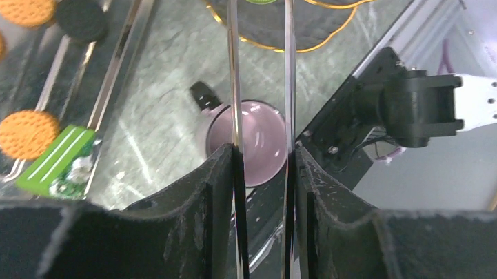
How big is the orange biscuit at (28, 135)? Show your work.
Actual size ≈ 4.4 cm
Endpoints: (9, 116), (44, 150)
Size in the image = √((44 − 9)² + (150 − 116)²) = 49 px
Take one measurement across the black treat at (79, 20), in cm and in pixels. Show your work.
Actual size ≈ 4.3 cm
Endpoints: (67, 34), (97, 3)
Size in the image = √((97 − 67)² + (34 − 3)²) = 43 px
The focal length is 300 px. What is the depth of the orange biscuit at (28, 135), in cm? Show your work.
Distance from the camera = focal length × actual size / size in the image = 300 × 4.4 / 49 = 26.9 cm
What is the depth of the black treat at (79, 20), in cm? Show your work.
Distance from the camera = focal length × actual size / size in the image = 300 × 4.3 / 43 = 30.0 cm
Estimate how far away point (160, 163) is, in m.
0.345
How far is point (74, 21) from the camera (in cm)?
29.6
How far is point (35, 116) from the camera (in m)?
0.287
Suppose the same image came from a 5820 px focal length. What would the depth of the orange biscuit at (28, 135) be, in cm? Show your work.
Distance from the camera = focal length × actual size / size in the image = 5820 × 4.4 / 49 = 522.6 cm
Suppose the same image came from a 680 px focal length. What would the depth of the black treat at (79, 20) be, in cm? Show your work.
Distance from the camera = focal length × actual size / size in the image = 680 × 4.3 / 43 = 68.0 cm
